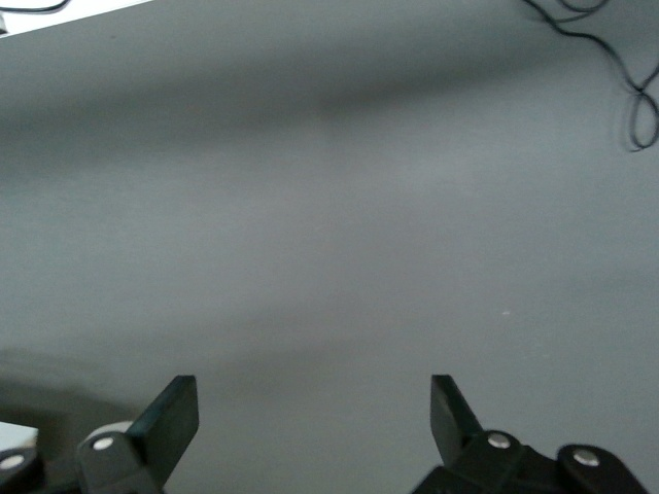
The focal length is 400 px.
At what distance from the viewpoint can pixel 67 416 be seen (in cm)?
59.5

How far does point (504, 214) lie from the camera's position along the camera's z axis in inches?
20.76

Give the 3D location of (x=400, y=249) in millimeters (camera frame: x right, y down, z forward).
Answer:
(92, 1, 540)

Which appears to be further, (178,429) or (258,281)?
(258,281)

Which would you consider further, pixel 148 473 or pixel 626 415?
pixel 626 415

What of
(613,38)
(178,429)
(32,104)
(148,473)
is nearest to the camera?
(148,473)

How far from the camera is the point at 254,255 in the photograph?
1.804 ft

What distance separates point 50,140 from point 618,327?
0.821m

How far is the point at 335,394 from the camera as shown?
1.865 ft

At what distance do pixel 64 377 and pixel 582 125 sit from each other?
808mm

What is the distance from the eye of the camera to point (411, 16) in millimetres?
502

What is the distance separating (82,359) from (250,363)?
25.3cm

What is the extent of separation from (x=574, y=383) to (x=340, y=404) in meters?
0.328

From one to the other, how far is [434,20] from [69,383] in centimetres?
72.3

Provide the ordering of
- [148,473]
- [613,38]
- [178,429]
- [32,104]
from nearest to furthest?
1. [148,473]
2. [178,429]
3. [613,38]
4. [32,104]

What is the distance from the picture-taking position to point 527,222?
527 mm

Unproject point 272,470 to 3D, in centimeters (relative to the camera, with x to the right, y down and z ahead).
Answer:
(-8.8, 32.9, 58.5)

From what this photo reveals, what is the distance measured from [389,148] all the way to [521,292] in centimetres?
26.4

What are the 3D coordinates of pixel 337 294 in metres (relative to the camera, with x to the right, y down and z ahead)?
(0.007, 0.064, 0.551)

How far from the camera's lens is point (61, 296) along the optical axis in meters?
0.573

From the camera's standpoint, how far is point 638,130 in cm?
50.6

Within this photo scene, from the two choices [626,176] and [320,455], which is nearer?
[626,176]

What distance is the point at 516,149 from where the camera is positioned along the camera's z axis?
51.6cm
